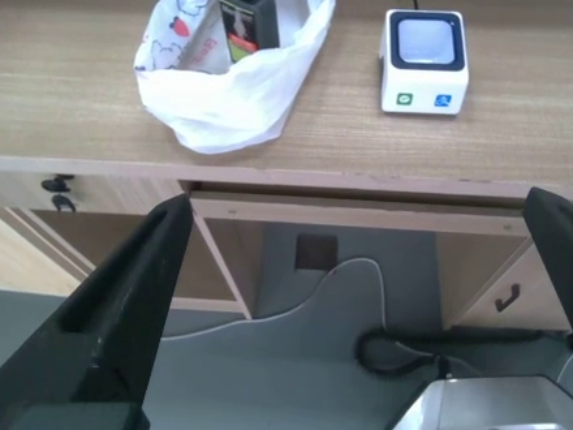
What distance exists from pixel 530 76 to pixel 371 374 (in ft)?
2.52

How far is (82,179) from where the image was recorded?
0.55m

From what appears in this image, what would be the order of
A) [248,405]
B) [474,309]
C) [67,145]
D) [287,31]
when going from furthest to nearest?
[248,405] → [474,309] → [287,31] → [67,145]

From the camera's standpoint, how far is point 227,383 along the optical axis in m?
1.06

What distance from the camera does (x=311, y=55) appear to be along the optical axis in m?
0.53

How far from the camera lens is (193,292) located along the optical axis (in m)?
1.06

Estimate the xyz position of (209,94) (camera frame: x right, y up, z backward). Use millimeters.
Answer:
(-77, 121, -444)

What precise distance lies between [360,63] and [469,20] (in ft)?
0.63

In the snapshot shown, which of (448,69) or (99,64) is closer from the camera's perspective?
(448,69)

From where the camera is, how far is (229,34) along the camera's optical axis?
1.770 ft

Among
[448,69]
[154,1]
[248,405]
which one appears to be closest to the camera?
[448,69]

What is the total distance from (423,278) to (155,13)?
91.9cm

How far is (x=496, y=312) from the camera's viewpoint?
89.2cm

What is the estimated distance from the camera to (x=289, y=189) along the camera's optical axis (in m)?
0.56

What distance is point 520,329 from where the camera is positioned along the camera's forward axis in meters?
1.07

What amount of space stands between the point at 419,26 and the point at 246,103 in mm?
232

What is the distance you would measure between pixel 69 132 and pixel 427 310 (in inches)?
36.32

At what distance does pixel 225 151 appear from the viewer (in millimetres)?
480

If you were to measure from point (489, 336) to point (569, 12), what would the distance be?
0.77 metres

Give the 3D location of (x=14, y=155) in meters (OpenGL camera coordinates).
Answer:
(-0.311, 0.068, -0.518)

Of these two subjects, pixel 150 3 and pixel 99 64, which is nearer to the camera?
pixel 99 64

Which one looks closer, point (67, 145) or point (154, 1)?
point (67, 145)

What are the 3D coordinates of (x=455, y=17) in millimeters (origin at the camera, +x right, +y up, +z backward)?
(203, 237, -510)
